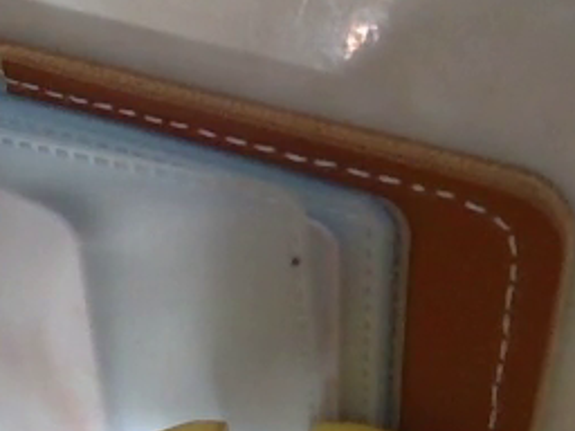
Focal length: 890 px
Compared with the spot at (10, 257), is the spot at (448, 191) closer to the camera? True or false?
true

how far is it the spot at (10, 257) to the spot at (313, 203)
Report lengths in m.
0.037 m

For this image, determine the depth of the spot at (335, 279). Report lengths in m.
0.079 m

